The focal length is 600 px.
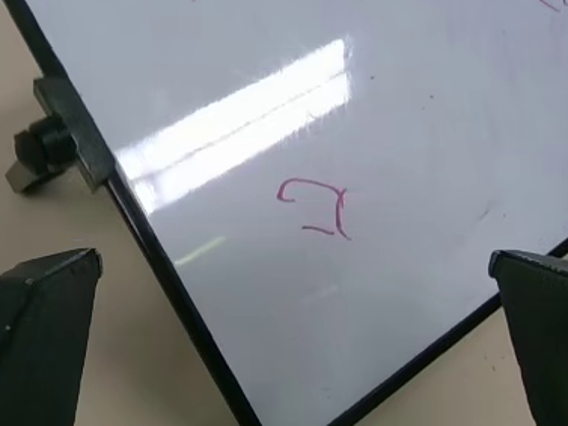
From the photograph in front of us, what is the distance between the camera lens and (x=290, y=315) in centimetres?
17.8

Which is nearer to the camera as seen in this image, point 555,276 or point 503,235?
point 555,276

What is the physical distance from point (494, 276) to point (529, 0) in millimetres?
174

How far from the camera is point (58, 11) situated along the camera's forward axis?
0.552 feet

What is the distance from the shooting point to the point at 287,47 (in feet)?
0.639

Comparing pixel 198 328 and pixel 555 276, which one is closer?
pixel 555 276

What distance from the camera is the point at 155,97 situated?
0.175 meters

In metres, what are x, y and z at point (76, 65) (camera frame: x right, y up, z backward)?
(-0.060, 0.043, -0.167)

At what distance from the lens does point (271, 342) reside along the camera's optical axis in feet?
0.572

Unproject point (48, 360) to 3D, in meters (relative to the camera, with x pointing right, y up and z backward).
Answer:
(-0.031, -0.019, -0.076)

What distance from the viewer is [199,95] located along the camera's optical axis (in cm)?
18.0

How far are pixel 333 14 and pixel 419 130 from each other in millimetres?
49

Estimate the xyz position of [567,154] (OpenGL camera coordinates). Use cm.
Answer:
(10.8, 2.3, -23.2)

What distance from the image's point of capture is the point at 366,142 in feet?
0.654

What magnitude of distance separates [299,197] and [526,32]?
12.2 cm

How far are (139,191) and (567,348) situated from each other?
120mm

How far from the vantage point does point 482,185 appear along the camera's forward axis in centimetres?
21.4

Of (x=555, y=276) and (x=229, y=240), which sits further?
(x=229, y=240)

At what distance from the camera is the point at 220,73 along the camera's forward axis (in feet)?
0.605

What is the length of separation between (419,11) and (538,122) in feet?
0.205

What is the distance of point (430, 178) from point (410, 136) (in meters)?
0.016
